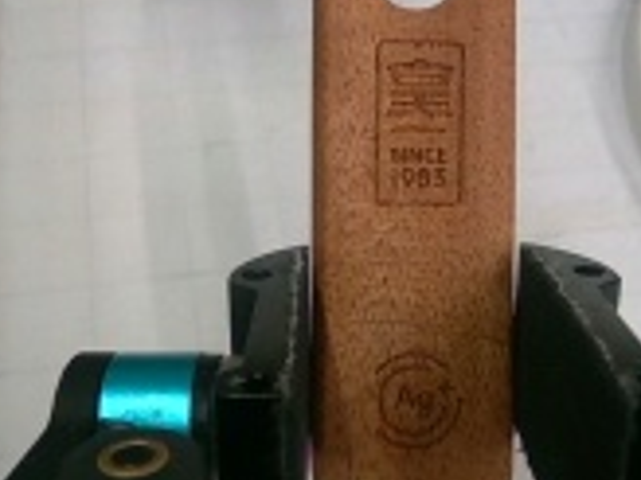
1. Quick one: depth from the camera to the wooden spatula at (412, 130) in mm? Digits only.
100
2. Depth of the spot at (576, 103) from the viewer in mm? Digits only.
243
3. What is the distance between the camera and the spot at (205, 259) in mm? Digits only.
206
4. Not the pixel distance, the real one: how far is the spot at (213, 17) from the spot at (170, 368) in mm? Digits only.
191
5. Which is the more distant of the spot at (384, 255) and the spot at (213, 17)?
spot at (213, 17)
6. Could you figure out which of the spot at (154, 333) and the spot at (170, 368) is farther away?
spot at (154, 333)
